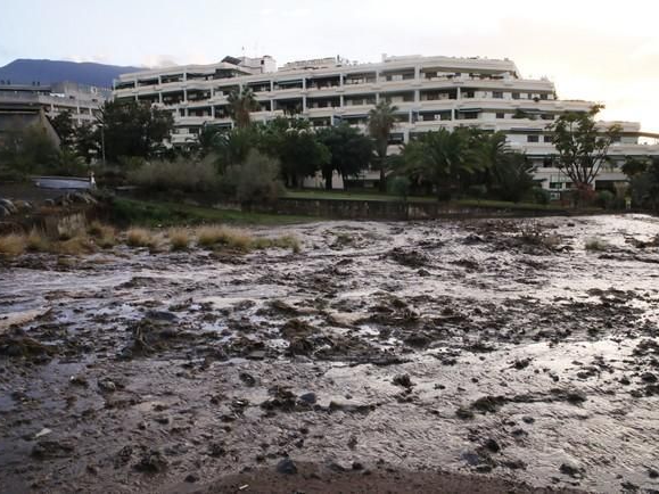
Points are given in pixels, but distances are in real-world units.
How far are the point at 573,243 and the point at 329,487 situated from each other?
25236 mm

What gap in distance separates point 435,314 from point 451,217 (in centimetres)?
3380

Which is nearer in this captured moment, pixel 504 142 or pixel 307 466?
pixel 307 466

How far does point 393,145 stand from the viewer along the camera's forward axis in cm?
7470

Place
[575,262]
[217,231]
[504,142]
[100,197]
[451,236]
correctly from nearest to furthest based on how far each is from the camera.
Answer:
[575,262] → [217,231] → [451,236] → [100,197] → [504,142]

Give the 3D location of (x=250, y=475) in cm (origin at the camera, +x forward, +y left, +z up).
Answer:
(501, 65, -189)

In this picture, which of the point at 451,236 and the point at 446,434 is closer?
the point at 446,434

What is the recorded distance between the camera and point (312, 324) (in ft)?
33.6

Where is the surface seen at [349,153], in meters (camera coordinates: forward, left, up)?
(63.88, -2.17, 9.94)

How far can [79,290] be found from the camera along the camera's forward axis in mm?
13240

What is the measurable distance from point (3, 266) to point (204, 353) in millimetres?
10281

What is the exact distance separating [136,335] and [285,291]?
15.8ft

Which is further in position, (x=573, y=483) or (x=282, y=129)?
(x=282, y=129)

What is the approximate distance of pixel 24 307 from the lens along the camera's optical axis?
1116 centimetres

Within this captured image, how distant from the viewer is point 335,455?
5387 millimetres

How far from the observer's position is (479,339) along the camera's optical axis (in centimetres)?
943

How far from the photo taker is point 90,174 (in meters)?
47.5

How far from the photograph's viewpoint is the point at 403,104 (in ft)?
260

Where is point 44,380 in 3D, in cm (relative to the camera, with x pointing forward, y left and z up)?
(721, 338, -159)

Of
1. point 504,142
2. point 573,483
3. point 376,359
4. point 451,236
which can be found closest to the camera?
point 573,483

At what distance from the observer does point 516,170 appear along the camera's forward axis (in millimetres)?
54811

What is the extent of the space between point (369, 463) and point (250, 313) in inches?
244

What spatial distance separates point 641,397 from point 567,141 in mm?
58160
